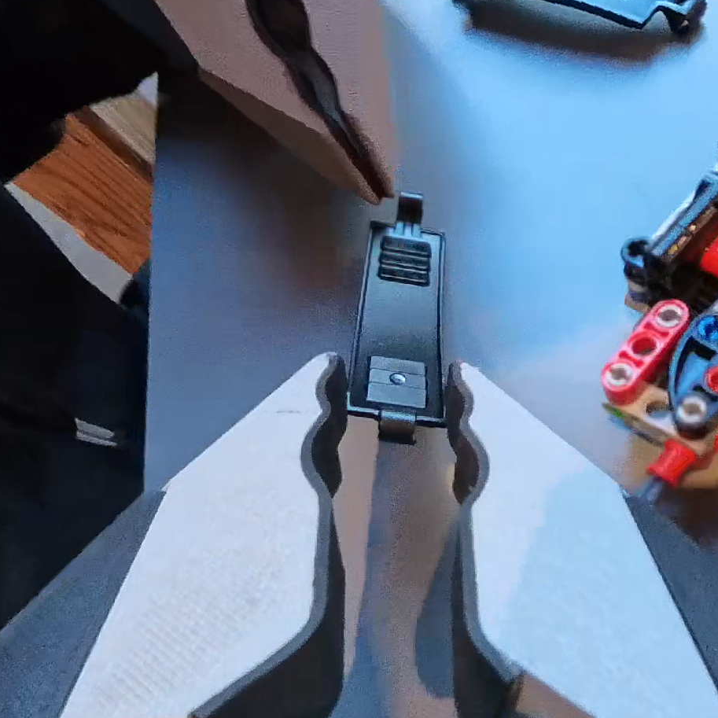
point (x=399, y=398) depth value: 148 mm
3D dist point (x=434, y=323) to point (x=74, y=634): 115 mm
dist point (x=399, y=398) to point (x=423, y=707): 74 mm
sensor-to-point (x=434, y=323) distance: 166 mm
